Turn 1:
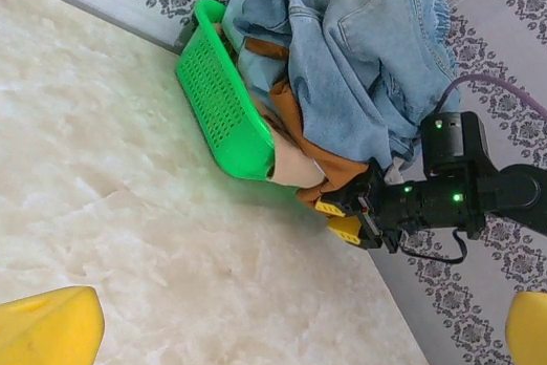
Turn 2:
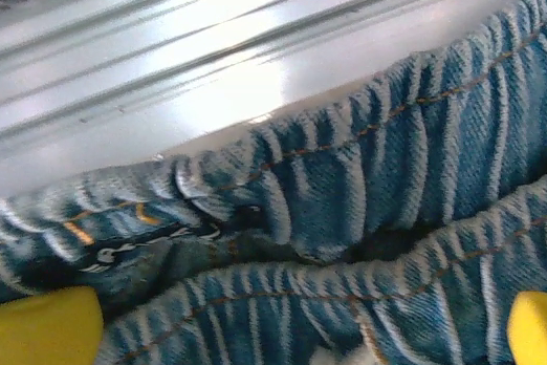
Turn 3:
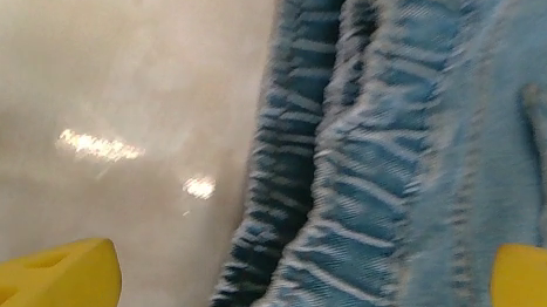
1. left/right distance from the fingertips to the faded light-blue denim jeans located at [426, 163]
right 4.8 centimetres
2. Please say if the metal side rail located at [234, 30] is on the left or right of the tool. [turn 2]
left
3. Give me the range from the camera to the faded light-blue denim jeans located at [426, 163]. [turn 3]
about 18.3 centimetres
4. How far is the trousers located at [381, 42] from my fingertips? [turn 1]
about 39.4 centimetres
